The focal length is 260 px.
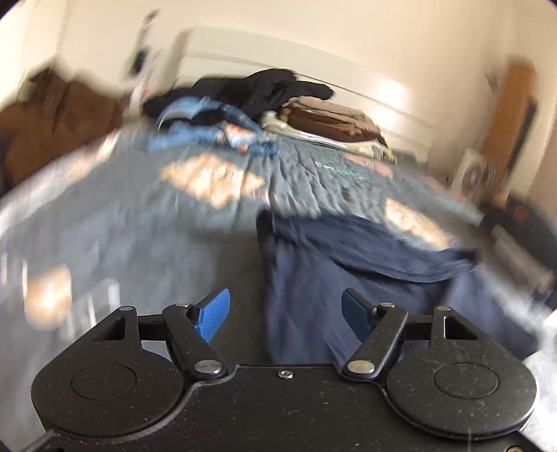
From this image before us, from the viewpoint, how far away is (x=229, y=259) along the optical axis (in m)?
0.333

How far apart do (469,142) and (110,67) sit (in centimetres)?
280.5

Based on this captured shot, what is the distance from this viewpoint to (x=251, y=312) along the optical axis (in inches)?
10.72

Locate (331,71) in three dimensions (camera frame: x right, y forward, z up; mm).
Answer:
(287, 1365, 963)

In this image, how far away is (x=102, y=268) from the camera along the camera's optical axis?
248mm

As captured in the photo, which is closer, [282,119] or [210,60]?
[282,119]

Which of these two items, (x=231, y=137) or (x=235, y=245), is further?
(x=231, y=137)

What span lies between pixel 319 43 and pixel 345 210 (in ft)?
4.311

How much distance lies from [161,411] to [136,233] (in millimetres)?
328

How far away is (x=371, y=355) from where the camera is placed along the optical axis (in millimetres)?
68

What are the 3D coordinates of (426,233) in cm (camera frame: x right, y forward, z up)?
(38.6, 63.5, -1.3)

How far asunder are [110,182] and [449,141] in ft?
7.058

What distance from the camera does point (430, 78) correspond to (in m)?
1.430

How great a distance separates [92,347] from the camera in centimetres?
6.1

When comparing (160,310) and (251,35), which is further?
(251,35)

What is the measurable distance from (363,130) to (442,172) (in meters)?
1.011

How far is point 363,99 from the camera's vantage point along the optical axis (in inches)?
57.64

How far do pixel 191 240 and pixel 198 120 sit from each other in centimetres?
60.4

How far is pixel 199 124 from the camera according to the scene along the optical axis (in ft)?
2.501

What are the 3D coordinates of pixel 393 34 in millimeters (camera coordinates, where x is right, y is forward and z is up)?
(730, 1271, 1305)

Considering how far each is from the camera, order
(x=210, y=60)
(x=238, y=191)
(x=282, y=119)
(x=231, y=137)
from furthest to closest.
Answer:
(x=210, y=60) → (x=282, y=119) → (x=231, y=137) → (x=238, y=191)

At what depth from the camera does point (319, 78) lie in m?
1.381

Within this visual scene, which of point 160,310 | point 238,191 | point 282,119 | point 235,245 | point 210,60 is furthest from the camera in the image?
point 210,60
